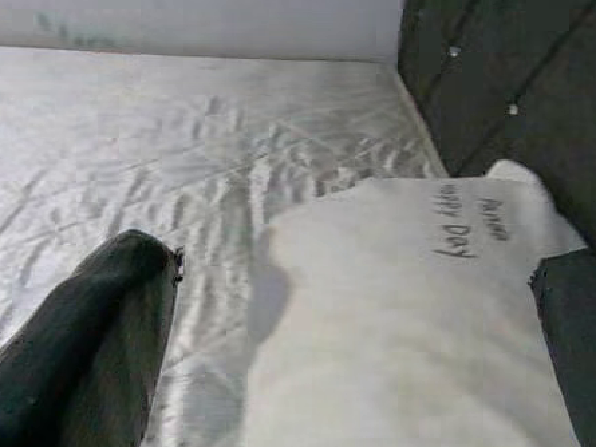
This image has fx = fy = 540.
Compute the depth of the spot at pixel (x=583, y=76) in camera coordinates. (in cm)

The spot at pixel (x=583, y=76) sits about 52.2 cm away.

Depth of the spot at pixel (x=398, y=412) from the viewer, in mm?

Approximately 328 mm.

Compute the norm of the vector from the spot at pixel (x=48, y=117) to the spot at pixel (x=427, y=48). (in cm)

Straight line: 72.3 cm.

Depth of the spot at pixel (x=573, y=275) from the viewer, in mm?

It's 89 mm away.

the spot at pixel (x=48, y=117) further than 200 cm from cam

No

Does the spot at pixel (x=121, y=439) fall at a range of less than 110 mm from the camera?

Yes

